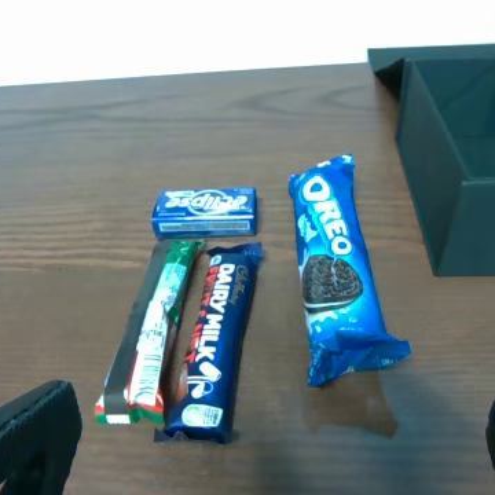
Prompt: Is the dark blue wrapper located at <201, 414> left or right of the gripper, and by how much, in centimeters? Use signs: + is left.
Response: 3.9

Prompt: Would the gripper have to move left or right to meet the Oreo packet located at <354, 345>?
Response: right

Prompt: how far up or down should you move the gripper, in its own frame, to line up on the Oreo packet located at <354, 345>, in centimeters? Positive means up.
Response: -7.4

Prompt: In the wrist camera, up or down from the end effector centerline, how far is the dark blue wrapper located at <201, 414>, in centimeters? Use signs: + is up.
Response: -10.1

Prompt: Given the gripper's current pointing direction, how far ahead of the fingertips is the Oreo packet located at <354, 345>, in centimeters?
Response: 11.4

